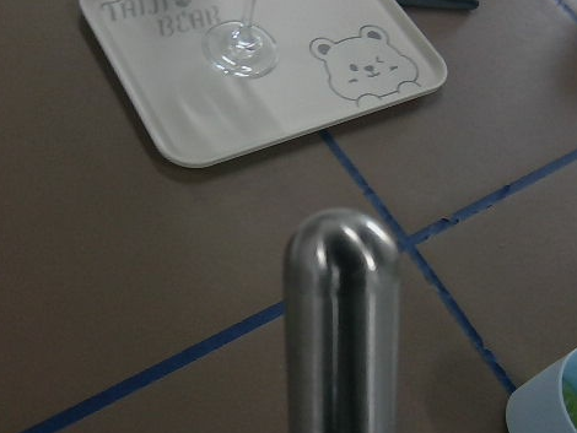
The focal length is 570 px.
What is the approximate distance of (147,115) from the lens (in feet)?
1.576

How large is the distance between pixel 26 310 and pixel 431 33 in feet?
1.568

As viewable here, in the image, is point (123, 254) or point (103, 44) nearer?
point (123, 254)

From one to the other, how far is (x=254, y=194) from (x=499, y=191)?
231 millimetres

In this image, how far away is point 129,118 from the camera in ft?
1.584

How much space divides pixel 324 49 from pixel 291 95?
7.3 cm

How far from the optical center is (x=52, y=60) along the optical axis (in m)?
0.495

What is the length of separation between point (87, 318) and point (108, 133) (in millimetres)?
159

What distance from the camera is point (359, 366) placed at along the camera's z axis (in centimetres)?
10.5

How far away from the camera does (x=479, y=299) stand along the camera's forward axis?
0.468 m

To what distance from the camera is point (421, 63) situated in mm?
585

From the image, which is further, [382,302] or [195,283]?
[195,283]

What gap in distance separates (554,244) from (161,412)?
36.6cm

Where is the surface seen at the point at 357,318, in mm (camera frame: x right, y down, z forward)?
(13, 19, 104)

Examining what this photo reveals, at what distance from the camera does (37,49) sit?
49.8 centimetres

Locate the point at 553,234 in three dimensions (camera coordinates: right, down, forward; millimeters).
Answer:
(241, 17, 516)

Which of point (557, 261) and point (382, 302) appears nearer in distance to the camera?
point (382, 302)

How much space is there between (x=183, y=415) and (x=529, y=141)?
0.418 meters

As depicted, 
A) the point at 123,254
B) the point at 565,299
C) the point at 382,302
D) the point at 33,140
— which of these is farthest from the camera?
the point at 565,299

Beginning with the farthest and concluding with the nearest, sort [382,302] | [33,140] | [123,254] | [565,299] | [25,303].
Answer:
[565,299], [33,140], [123,254], [25,303], [382,302]

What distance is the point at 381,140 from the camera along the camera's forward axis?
0.528 metres

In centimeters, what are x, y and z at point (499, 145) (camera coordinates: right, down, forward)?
(20.6, -7.0, 55.6)

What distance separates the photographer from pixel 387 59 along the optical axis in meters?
0.579
